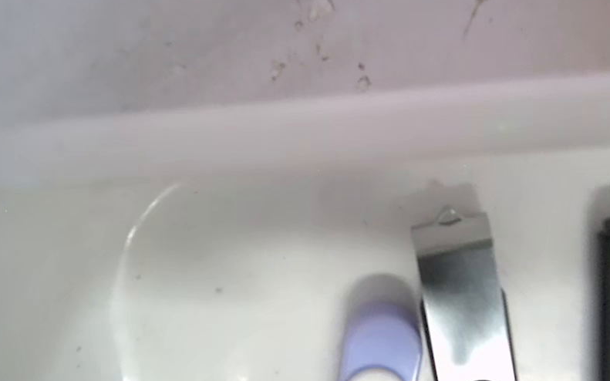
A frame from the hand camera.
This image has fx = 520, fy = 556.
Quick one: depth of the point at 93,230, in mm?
128

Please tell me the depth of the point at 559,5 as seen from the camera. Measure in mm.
98

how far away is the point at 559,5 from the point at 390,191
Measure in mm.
49

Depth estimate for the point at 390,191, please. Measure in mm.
113

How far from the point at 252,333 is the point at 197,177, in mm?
38

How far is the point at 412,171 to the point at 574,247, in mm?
40

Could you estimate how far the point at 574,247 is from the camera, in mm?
109

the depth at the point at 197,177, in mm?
120

